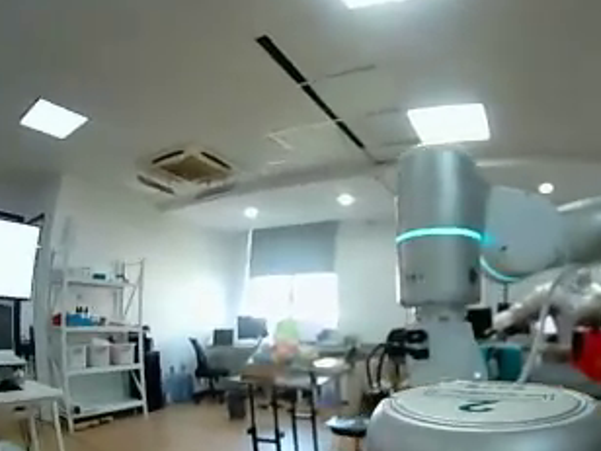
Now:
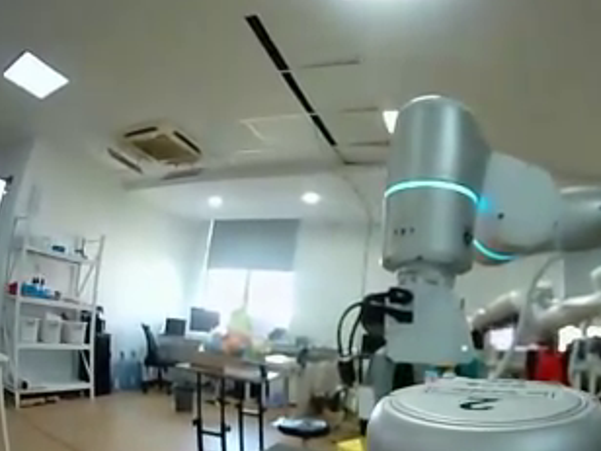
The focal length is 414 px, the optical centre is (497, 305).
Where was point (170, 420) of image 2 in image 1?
[225, 428]
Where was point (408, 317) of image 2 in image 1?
[425, 353]
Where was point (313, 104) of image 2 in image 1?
[336, 111]
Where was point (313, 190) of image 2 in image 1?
[346, 192]
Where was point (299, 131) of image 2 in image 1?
[326, 138]
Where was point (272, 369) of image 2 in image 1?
[321, 375]
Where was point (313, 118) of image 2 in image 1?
[338, 124]
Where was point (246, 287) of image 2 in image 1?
[291, 291]
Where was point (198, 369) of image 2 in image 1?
[248, 381]
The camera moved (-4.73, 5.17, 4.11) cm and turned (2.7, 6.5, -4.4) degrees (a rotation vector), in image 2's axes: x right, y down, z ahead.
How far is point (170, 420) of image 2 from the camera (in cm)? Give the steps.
Same point in image 1: (225, 428)
Lens distortion: too large to triangulate
Depth by eye ≈ 284.1 cm
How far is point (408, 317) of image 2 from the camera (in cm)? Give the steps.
Same point in image 1: (425, 353)
Lens distortion: small
With the camera's turn undone = (425, 353) rotated by (-2.7, -6.5, 4.4) degrees = (370, 367)
Parallax in y = 367 - 317 = 50 px
Pixels from centre = 367 - 305 = 62 px
Depth = (focal length * move down - pixels from centre * move ahead) / parallax = (414 * 5.17 - 62 * 4.11) / 50 = (2140.38 - 254.82) / 50 = 1885.56 / 50 = 37.7 cm
